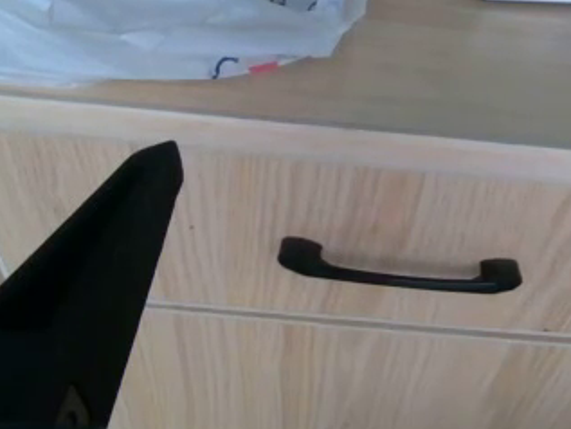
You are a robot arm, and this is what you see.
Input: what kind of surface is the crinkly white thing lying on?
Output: a light wood top
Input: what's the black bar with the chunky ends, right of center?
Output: a drawer handle
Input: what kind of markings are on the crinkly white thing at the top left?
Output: dark blue and red print
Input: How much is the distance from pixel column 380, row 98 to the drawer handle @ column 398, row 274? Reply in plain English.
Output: Estimated: 91 mm.
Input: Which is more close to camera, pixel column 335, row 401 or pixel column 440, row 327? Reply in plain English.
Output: Pretty sure it's pixel column 440, row 327.
